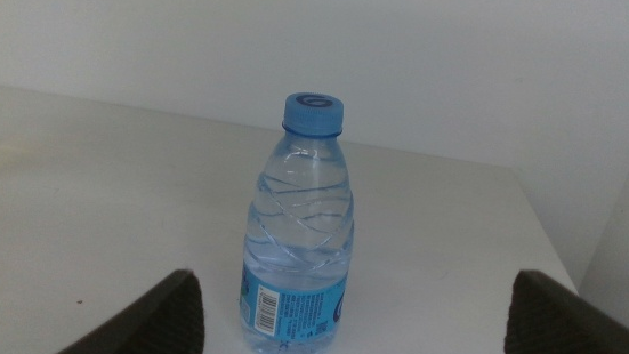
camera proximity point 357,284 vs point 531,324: Point 531,324
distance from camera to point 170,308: 3.9 in
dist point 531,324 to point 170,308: 2.8 in
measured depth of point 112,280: 14.6 in
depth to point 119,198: 18.5 in
